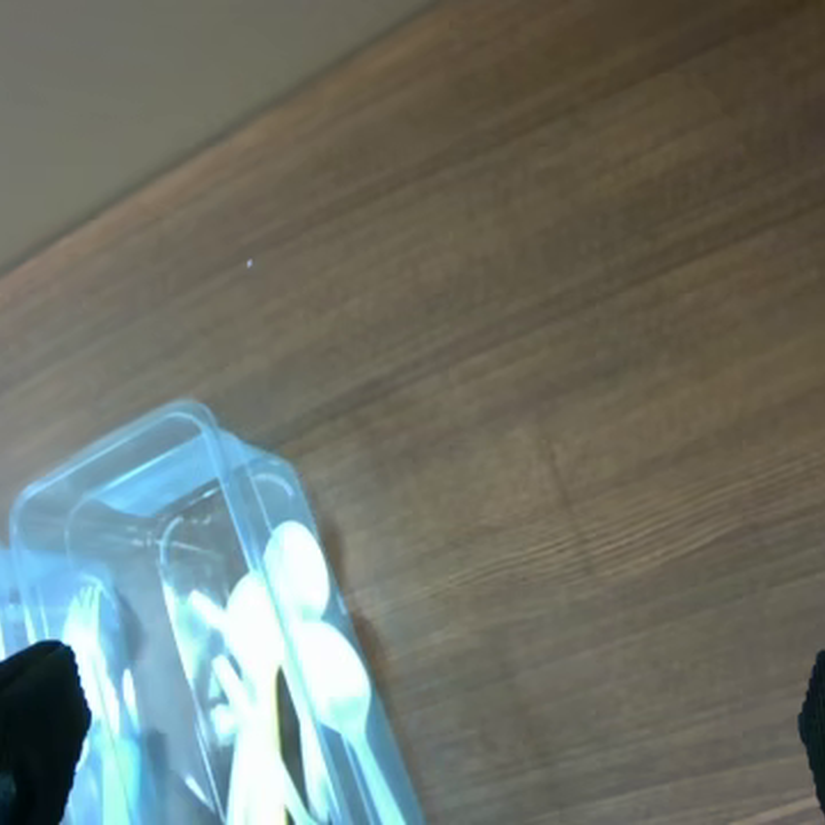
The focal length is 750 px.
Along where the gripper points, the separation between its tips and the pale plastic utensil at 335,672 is 24.3 cm.
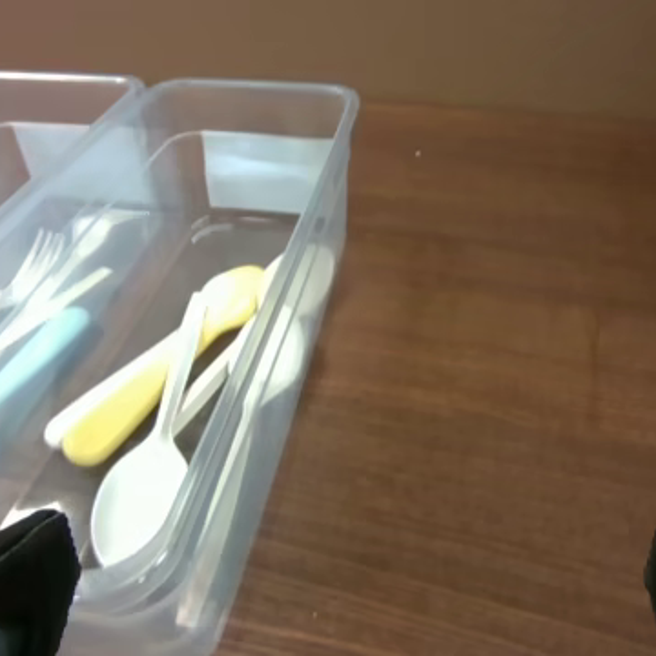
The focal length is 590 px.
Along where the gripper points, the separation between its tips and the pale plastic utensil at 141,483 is 13.1 cm.
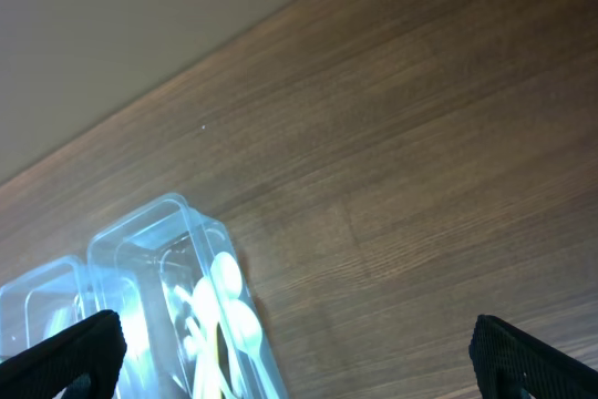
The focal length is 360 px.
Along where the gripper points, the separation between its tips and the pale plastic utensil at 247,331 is 23.6 cm.
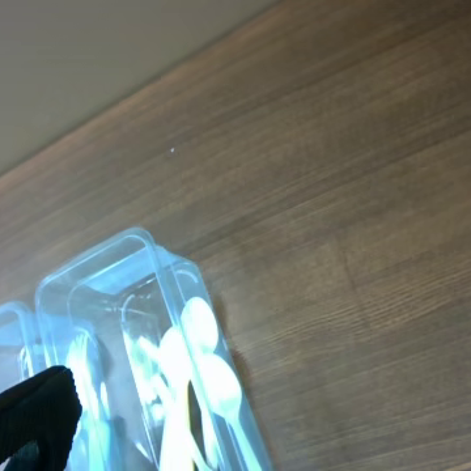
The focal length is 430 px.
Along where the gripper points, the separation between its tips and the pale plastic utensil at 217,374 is 24.6 cm.
